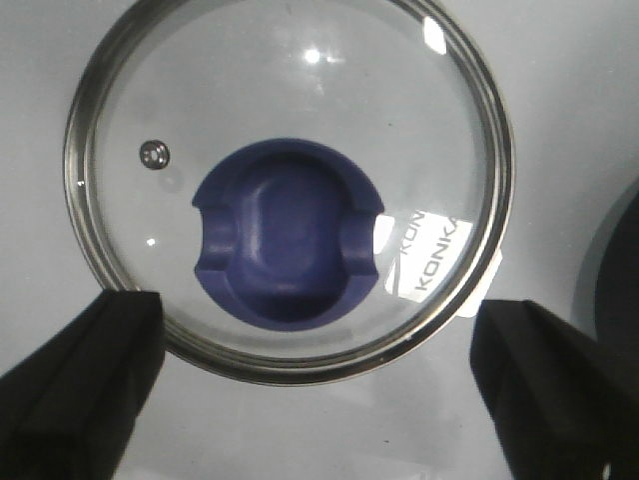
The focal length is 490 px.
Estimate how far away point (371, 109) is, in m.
0.191
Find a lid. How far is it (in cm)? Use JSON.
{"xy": [287, 167], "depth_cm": 14.3}
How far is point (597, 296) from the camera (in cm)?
21.6
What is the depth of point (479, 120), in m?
0.194
